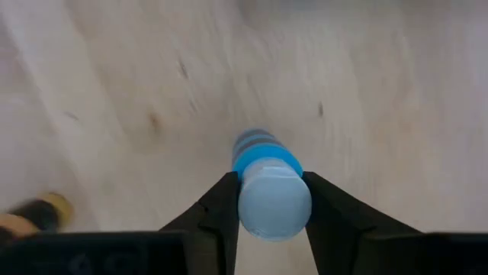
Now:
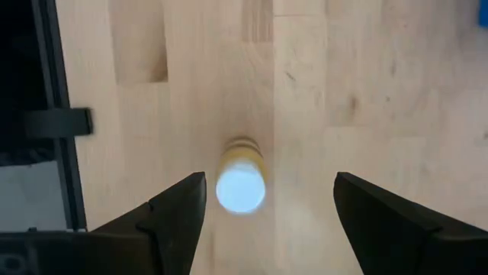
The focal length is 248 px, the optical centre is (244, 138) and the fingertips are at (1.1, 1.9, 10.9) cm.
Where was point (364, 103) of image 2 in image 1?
[168, 117]
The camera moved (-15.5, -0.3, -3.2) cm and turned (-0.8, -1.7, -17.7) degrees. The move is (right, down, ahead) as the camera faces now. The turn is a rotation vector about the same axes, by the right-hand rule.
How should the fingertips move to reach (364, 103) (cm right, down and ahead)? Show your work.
Same point in image 1: (168, 117)
Lens distortion: small
Without the rotation = (168, 117) rotated by (0.8, 1.7, 17.7) degrees = (186, 93)
Disparity in x = 186 - 364 = -178 px
Pixels from centre = 186 - 244 = -58 px
Depth = (focal length * move right - pixels from centre * move ahead) / disparity = (248 * (-15.5) - (-58) * (-3.2)) / (-178) = (-3844 - 185.6) / (-178) = -4029.6 / (-178) = 22.6 cm
Right of the camera = (x - centre x) * depth / focal length = (364 - 244) * 22.6 / 248 = 10.9 cm
Down from the camera = (y - centre y) * depth / focal length = (103 - 138) * 22.6 / 248 = -3.2 cm
From the fingertips = (right, down, depth) - fingertips = (10.9, -3.2, 22.6) - (1.1, 1.9, 10.9) = (9.8, -5.1, 11.7) cm
Between the fingers? no
